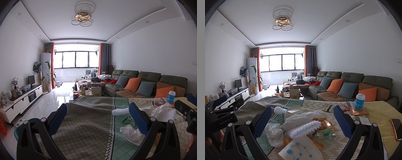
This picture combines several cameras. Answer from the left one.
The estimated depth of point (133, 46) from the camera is 2.18 meters.
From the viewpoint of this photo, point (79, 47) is 4.07 meters away.
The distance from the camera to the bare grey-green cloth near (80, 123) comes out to 0.22 meters.
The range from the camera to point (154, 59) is 1.43 meters.
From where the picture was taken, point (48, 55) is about 2.55 meters away.
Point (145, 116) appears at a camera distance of 0.07 meters.
